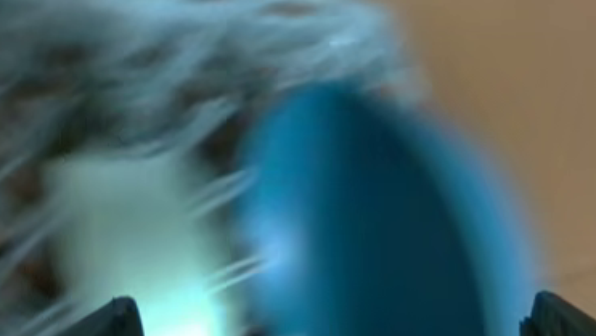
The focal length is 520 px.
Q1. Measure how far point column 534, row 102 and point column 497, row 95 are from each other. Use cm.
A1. Around 4.1 centimeters

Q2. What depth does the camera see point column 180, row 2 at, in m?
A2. Around 0.428 meters

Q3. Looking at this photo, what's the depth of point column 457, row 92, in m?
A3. Around 0.578 meters

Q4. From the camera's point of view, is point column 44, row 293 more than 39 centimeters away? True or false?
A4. False

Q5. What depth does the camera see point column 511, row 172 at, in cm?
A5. Around 53.1 centimeters

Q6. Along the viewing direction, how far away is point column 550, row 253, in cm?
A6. Around 50.4 centimeters

